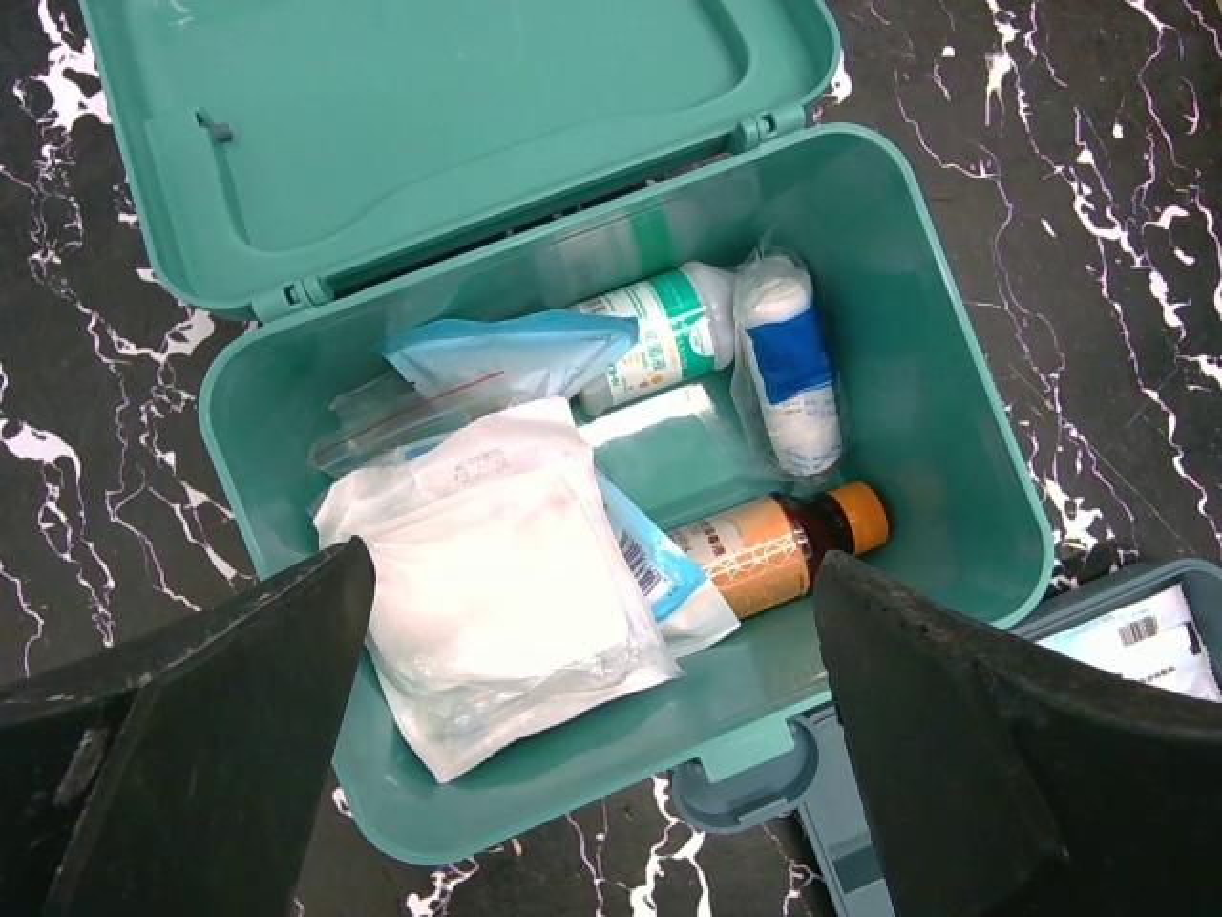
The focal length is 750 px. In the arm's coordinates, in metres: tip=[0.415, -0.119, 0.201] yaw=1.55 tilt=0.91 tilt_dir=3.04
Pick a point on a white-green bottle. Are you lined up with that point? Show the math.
White-green bottle: at (680, 306)
Spot straight below the gripper: (566, 532)
Gap right in the picture: about 0.047 m
Gap up in the picture: about 0.085 m
Picture right, in the arm's axes = (cos(yaw), sin(yaw)) = (cos(1.55), sin(1.55)) = (0.021, 1.000)
Picture up, in the arm's axes = (-sin(yaw), cos(yaw)) = (-1.000, 0.021)
Move = gap right * picture right + gap up * picture up = 0.047 * (0.021, 1.000) + 0.085 * (-1.000, 0.021) = (-0.084, 0.049) m
New position = tip + move = (0.415, -0.119) + (-0.084, 0.049) = (0.331, -0.070) m
Distance to move = sqrt((-0.084)^2 + 0.049^2) = 0.097 m
Lined up (within 0.02 m)? 0.097 >= 0.02, so no
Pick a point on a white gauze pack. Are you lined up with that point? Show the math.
White gauze pack: at (510, 621)
Spot straight below the gripper: (566, 532)
Gap right in the picture: about -0.017 m
Gap up in the picture: about -0.027 m
Picture right, in the arm's axes = (cos(yaw), sin(yaw)) = (cos(1.55), sin(1.55)) = (0.021, 1.000)
Picture up, in the arm's axes = (-sin(yaw), cos(yaw)) = (-1.000, 0.021)
Move = gap right * picture right + gap up * picture up = -0.017 * (0.021, 1.000) + (-0.027) * (-1.000, 0.021) = (0.027, -0.018) m
New position = tip + move = (0.415, -0.119) + (0.027, -0.018) = (0.442, -0.137) m
Distance to move = sqrt(0.027^2 + (-0.018)^2) = 0.032 m
Lined up (within 0.02 m)? 0.032 >= 0.02, so no
